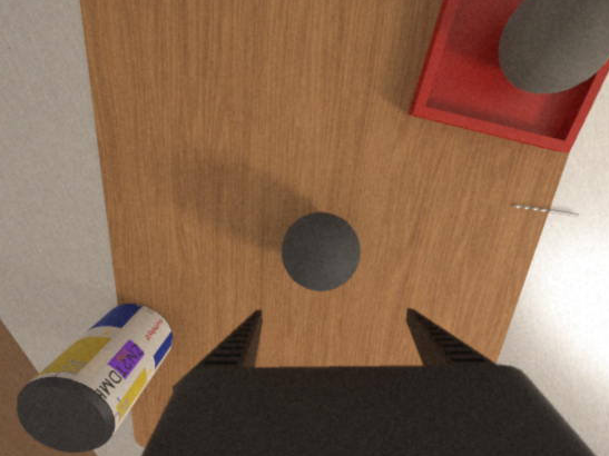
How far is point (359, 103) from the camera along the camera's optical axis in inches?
10.48

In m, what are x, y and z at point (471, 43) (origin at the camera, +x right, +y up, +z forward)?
(0.127, 0.139, 0.246)

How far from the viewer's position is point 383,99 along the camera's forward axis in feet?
0.867

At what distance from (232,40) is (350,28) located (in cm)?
9.2

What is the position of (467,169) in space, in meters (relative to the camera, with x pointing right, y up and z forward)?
(0.141, 0.050, 0.277)

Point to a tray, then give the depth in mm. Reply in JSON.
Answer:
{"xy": [478, 70], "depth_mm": 251}

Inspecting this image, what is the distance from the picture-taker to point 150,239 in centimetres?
31.3

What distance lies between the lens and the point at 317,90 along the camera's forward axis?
10.43 inches

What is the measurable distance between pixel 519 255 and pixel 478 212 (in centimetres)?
6.1

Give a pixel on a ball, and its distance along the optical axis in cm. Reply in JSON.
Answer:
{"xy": [321, 251], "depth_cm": 23.8}

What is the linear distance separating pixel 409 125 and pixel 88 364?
319 mm

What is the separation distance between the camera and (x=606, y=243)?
0.957ft

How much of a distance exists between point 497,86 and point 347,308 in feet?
0.764

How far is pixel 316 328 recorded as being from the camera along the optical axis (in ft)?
1.097

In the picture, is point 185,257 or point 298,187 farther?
point 185,257

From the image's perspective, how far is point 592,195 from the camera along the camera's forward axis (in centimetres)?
27.9

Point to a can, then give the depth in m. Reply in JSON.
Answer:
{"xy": [95, 380], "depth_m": 0.243}

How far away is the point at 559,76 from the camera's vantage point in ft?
0.660
